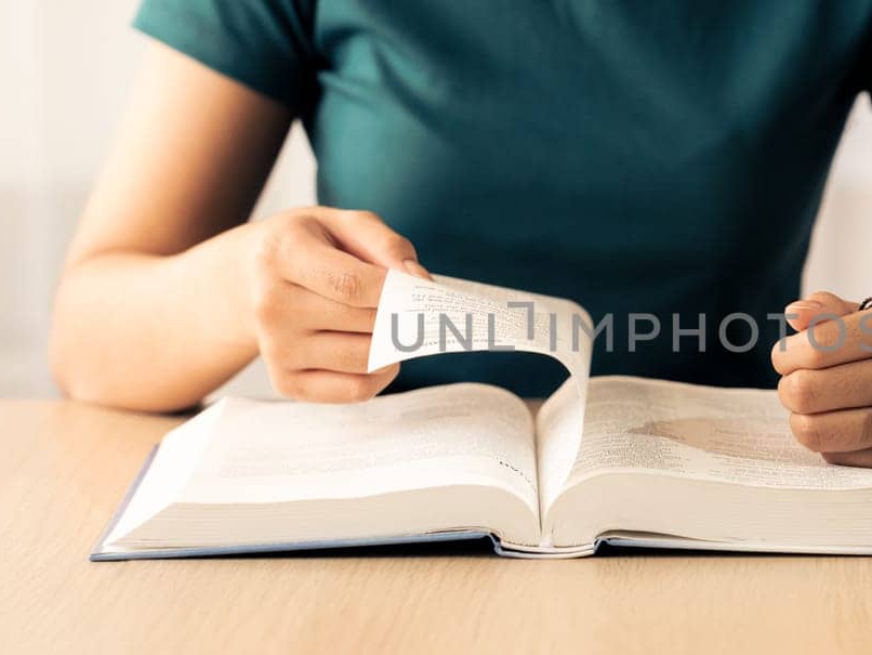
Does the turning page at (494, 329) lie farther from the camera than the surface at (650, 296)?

no

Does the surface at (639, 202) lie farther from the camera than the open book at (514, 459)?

yes

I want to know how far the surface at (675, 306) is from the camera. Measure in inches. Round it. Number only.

53

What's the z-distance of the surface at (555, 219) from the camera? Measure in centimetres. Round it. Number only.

131

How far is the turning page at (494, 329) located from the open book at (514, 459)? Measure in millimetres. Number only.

68

